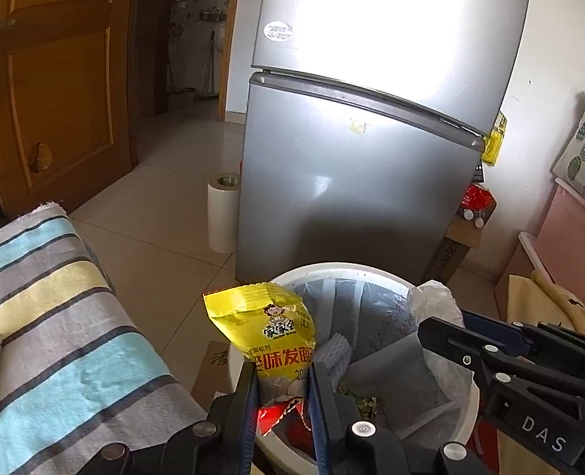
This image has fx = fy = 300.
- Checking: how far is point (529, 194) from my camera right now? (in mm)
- 907 millimeters
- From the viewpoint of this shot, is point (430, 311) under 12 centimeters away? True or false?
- false
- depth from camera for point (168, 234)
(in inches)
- 42.6 inches
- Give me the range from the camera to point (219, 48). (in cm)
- 303.3 centimeters
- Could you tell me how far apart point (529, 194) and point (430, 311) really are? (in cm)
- 114.8 centimeters
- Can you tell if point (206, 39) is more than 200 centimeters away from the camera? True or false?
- true
